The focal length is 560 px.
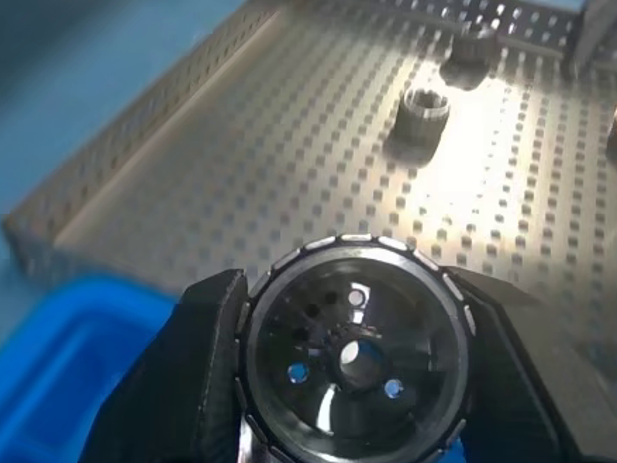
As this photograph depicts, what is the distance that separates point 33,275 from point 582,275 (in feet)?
0.971

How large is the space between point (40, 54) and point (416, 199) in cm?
30.7

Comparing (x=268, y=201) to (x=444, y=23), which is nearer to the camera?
(x=268, y=201)

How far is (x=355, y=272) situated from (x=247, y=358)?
2.1 centimetres

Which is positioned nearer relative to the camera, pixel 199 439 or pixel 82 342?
pixel 199 439

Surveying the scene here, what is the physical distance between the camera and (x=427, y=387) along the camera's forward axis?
79mm

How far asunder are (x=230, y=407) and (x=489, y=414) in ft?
0.114

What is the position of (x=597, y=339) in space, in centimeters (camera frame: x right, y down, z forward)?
(14.7, 5.6, 28.4)

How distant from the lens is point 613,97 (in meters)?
0.439

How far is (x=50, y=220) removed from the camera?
0.292 m

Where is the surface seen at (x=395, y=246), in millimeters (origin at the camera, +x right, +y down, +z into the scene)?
(13, 2, 84)

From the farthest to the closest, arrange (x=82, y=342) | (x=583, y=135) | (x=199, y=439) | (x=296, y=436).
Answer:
(x=583, y=135) > (x=82, y=342) > (x=296, y=436) > (x=199, y=439)

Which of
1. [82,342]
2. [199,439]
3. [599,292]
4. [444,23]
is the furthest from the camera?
[444,23]

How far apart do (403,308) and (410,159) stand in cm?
29.7

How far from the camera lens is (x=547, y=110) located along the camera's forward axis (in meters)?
0.421

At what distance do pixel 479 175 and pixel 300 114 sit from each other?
0.129 meters

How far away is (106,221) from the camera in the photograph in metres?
0.311

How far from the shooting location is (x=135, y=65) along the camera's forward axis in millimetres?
417

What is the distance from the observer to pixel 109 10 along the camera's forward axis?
18.53 inches

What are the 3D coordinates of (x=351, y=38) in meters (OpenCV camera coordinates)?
(0.037, -0.162, 0.468)

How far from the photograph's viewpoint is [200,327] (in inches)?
2.90

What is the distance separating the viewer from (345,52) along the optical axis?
0.453m

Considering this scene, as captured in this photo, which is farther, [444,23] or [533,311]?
[444,23]
